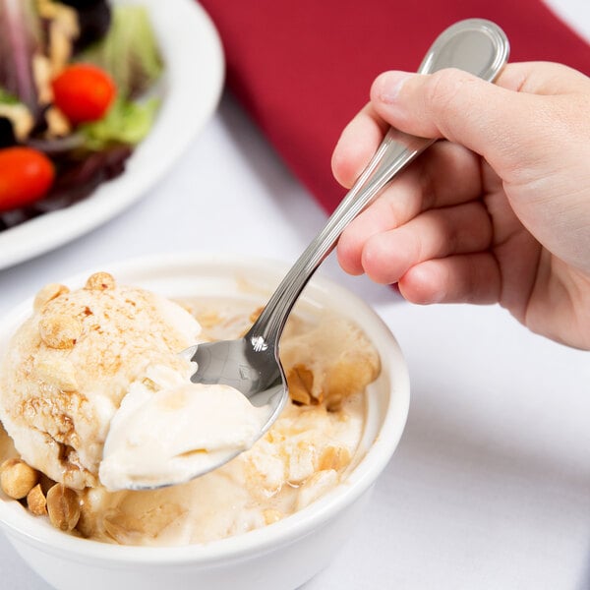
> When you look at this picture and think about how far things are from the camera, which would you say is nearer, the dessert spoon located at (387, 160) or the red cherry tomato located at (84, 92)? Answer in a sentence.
I'd say the dessert spoon.
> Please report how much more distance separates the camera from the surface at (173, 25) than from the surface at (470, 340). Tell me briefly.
Looks like 14.0 centimeters.
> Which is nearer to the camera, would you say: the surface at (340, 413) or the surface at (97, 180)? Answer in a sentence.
It's the surface at (340, 413).
